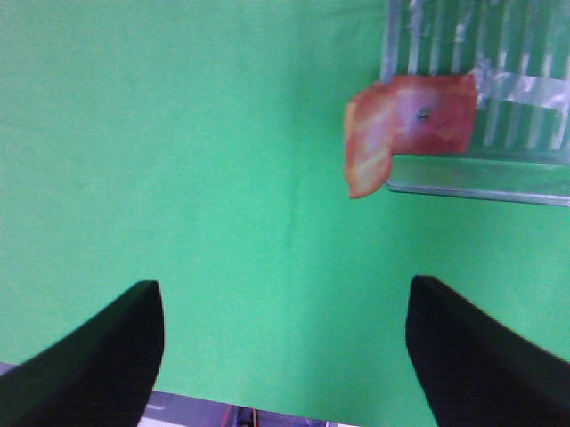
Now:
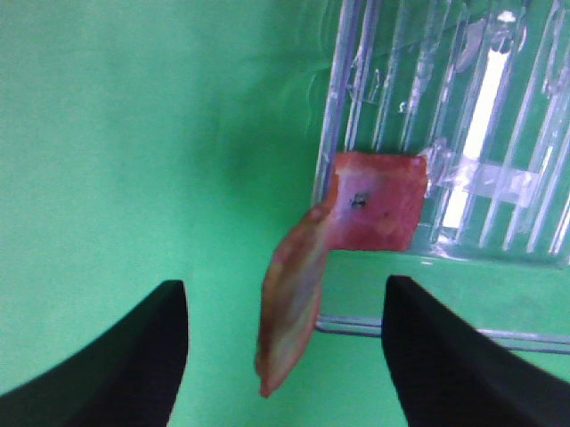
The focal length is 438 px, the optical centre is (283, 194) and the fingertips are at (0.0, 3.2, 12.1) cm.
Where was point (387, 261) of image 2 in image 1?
[450, 162]
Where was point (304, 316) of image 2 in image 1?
[375, 156]
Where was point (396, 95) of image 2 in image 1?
[446, 29]
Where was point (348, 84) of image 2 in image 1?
[407, 25]
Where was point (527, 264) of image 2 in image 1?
out of view
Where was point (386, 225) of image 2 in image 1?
[447, 132]
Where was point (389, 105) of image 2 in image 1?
[441, 37]
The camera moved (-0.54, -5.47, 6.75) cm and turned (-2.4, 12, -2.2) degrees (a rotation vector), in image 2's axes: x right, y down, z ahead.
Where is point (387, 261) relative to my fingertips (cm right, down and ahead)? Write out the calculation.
Match in image 1: (450, 162)
Lens distortion: small
With the camera's turn undone = (450, 162) rotated by (2.4, -12, 2.2) degrees = (353, 150)
Parallax in y = 150 - 261 = -111 px
Pixels from centre = 150 - 194 = -44 px
Depth = (focal length × move down - pixels from centre × move ahead) / parallax = (438 × (-5.47) - (-44) × 6.75) / (-111) = (-2395.86 - (-297)) / (-111) = -2098.86 / (-111) = 18.9 cm
Right of the camera = (x - centre x) × depth / focal length = (387 - 283) × 18.9 / 438 = 4.5 cm
Down from the camera = (y - centre y) × depth / focal length = (261 - 194) × 18.9 / 438 = 2.9 cm
Offset = (right, down, depth) - fingertips = (4.5, 2.9, 18.9) - (0.0, 3.2, 12.1) = (4.5, -0.3, 6.8) cm
Would the fingertips close on that exact spot? no
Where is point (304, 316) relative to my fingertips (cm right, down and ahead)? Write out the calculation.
Match in image 1: (375, 156)
Lens distortion: small
With the camera's turn undone = (375, 156) rotated by (2.4, -12, 2.2) degrees = (284, 140)
Parallax in y = 140 - 316 = -176 px
Pixels from centre = 140 - 194 = -54 px
Depth = (focal length × move down - pixels from centre × move ahead) / parallax = (438 × (-5.47) - (-54) × 6.75) / (-176) = (-2395.86 - (-364.5)) / (-176) = -2031.36 / (-176) = 11.5 cm
Right of the camera = (x - centre x) × depth / focal length = (304 - 283) × 11.5 / 438 = 0.6 cm
Down from the camera = (y - centre y) × depth / focal length = (316 - 194) × 11.5 / 438 = 3.2 cm
Offset = (right, down, depth) - fingertips = (0.6, 3.2, 11.5) - (0.0, 3.2, 12.1) = (0.6, 0.0, -0.6) cm
Would the fingertips close on that exact spot? yes
